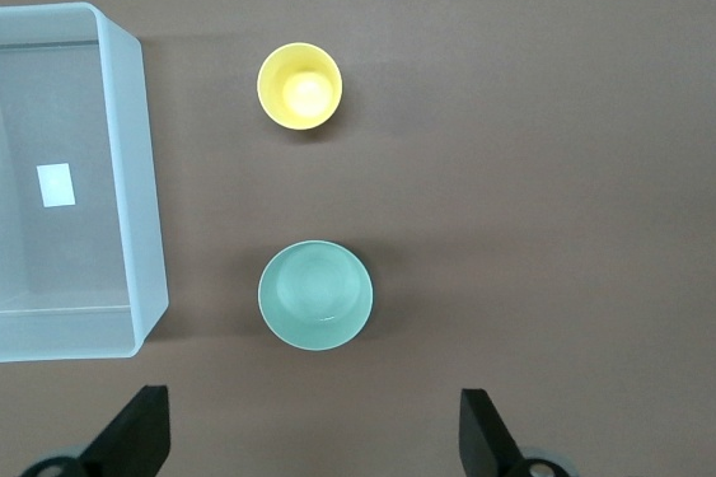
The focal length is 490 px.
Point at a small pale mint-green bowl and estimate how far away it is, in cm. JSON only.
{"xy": [314, 294], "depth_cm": 56.2}
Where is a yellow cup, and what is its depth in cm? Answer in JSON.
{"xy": [300, 78], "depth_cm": 52.4}
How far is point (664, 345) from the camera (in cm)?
57.0
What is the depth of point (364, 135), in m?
0.535
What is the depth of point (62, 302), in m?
0.564
